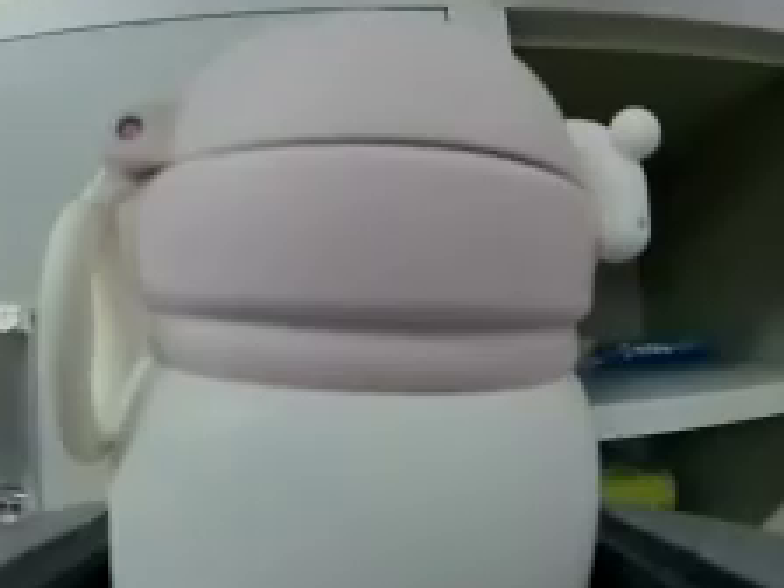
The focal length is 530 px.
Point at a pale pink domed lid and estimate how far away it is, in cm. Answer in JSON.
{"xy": [362, 204], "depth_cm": 6.6}
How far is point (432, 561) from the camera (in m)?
0.063
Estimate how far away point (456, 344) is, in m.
0.068
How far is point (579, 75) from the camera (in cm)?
37.6
